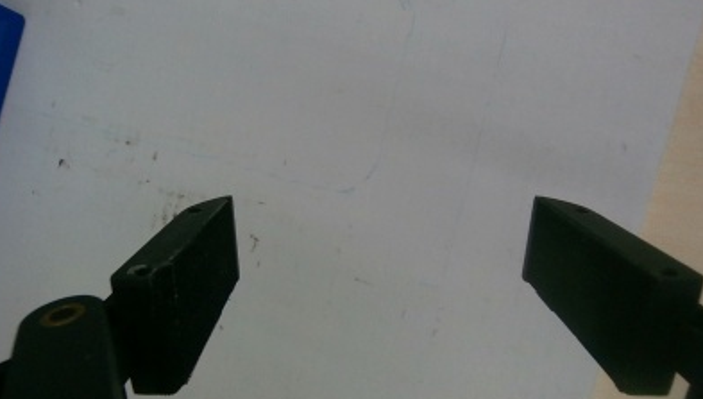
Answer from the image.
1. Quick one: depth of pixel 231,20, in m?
0.336 metres.
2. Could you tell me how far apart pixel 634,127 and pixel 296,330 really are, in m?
The distance is about 0.297 metres.
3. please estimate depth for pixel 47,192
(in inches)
14.4 inches.
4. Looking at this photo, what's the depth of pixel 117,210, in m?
Approximately 0.352 metres.
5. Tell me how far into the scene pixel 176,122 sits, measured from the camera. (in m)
I'd estimate 0.343 metres.
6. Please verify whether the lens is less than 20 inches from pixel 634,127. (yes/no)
yes
